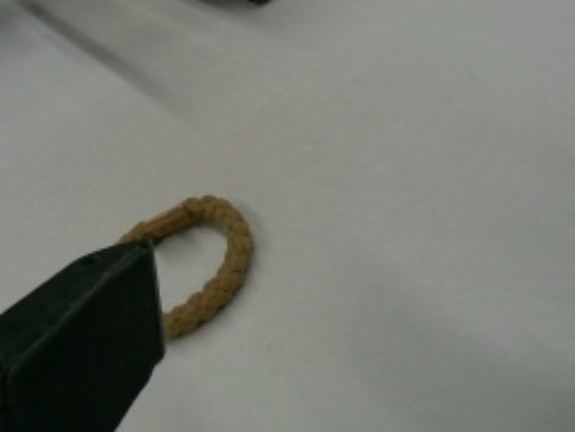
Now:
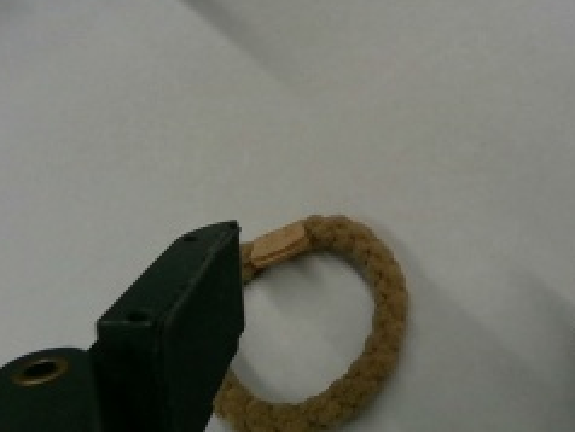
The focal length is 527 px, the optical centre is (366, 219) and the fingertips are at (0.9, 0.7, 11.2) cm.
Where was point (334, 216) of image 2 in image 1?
[205, 196]
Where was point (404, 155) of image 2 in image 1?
[261, 156]
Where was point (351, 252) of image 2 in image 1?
[214, 218]
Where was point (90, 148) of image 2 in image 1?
[37, 180]
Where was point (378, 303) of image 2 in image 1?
[228, 245]
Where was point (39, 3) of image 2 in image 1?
[2, 84]
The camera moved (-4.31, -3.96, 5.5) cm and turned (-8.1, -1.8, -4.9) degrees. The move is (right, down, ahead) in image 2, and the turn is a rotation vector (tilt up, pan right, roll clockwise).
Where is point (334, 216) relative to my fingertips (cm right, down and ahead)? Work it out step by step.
In image 1: (205, 196)
Lens distortion: small
Without the rotation = (205, 196) rotated by (8.1, 1.8, 4.9) degrees = (226, 108)
Disparity in x = 226 - 334 = -108 px
Pixels from centre = 226 - 366 = -140 px
Depth = (focal length * move right - pixels from centre * move ahead) / disparity = (527 * (-4.31) - (-140) * 5.5) / (-108) = (-2271.37 - (-770)) / (-108) = -1501.37 / (-108) = 13.9 cm
Right of the camera = (x - centre x) * depth / focal length = (334 - 366) * 13.9 / 527 = -0.8 cm
Down from the camera = (y - centre y) * depth / focal length = (216 - 219) * 13.9 / 527 = -0.1 cm
From the fingertips = (right, down, depth) - fingertips = (-0.8, -0.1, 13.9) - (0.9, 0.7, 11.2) = (-1.7, -0.8, 2.7) cm
Between the fingers? no
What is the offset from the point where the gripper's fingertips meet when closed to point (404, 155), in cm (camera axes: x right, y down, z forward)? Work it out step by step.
In image 1: (261, 156)
Lens distortion: small
Without the rotation = (261, 156) rotated by (8.1, 1.8, 4.9) degrees = (284, 71)
Disparity in x = 284 - 404 = -120 px
Pixels from centre = 284 - 366 = -82 px
Depth = (focal length * move right - pixels from centre * move ahead) / disparity = (527 * (-4.31) - (-82) * 5.5) / (-120) = (-2271.37 - (-451)) / (-120) = -1820.37 / (-120) = 15.2 cm
Right of the camera = (x - centre x) * depth / focal length = (404 - 366) * 15.2 / 527 = 1.1 cm
Down from the camera = (y - centre y) * depth / focal length = (155 - 219) * 15.2 / 527 = -1.8 cm
From the fingertips = (right, down, depth) - fingertips = (1.1, -1.8, 15.2) - (0.9, 0.7, 11.2) = (0.2, -2.5, 4.0) cm
Between the fingers? no
